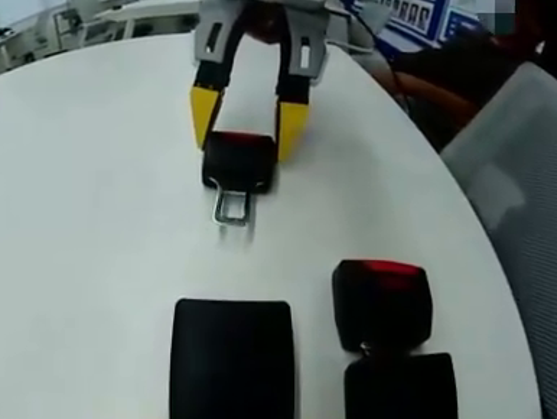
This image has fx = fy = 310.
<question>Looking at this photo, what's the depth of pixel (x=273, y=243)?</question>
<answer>19.2 centimeters</answer>
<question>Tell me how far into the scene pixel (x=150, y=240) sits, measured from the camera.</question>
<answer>17.8 centimeters</answer>
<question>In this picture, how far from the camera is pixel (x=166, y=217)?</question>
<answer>19.3 centimeters</answer>
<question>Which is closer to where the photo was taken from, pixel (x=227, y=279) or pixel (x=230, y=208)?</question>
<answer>Pixel (x=227, y=279)</answer>
